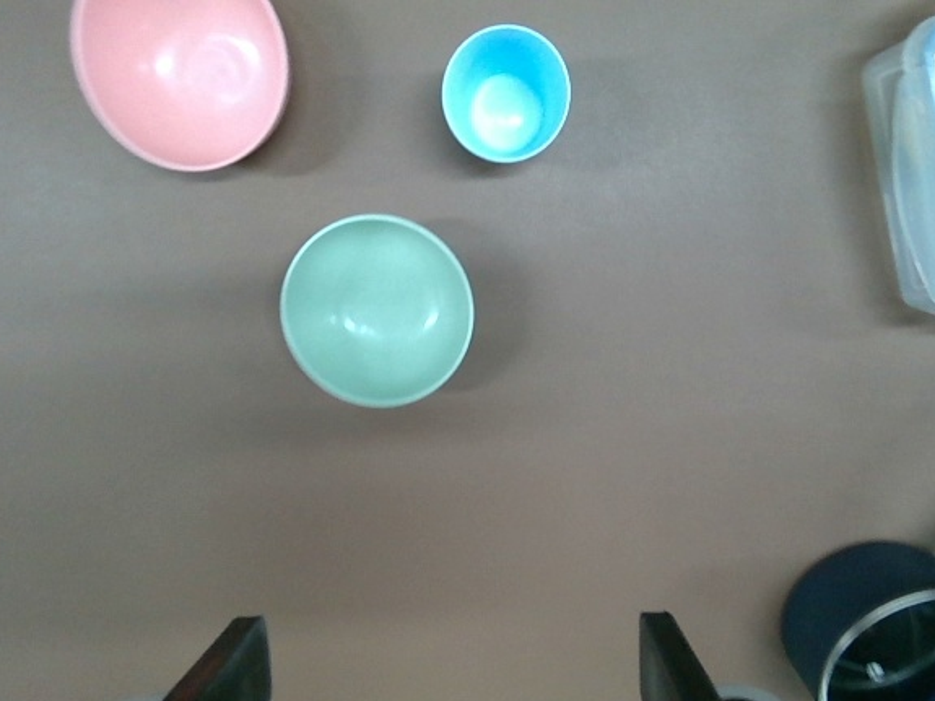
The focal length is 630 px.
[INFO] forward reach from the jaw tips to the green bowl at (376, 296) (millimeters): 329
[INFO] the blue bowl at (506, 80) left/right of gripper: right
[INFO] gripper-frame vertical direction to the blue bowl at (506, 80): up
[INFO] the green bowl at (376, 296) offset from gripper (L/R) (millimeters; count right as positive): -79
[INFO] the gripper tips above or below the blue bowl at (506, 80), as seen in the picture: below
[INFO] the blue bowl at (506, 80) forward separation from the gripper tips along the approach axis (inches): 12.1
